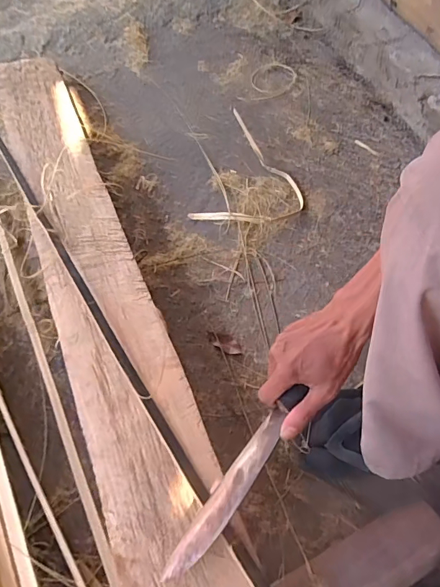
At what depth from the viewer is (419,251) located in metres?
0.20

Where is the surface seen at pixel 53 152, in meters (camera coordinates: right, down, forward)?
(-0.271, -0.234, 0.726)

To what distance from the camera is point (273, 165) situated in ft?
2.60

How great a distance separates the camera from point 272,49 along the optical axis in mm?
940

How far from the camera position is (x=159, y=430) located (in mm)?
494

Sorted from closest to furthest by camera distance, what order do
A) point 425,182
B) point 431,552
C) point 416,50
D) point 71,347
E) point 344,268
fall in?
point 425,182 < point 431,552 < point 71,347 < point 344,268 < point 416,50

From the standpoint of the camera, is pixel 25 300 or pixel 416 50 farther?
pixel 416 50

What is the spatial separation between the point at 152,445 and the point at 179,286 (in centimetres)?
26.9

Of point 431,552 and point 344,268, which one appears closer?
point 431,552

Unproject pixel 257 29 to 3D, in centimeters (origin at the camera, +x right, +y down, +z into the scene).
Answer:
(9.1, -62.6, 98.0)

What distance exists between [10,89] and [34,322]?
476mm

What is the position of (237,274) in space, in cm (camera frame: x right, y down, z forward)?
(3.2, -3.3, 69.7)

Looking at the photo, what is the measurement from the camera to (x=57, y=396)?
0.62 metres

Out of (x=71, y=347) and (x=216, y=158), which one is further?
(x=216, y=158)

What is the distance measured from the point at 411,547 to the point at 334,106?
2.548ft

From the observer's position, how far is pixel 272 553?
530mm

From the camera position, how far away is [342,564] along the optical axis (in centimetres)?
45.9

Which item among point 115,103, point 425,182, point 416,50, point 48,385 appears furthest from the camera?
point 115,103

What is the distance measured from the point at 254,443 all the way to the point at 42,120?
66.1 centimetres

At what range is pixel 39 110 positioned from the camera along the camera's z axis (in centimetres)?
79.1

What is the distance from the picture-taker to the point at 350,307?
0.43 meters

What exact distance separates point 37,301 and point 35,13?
84.4 cm

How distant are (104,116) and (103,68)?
0.493ft
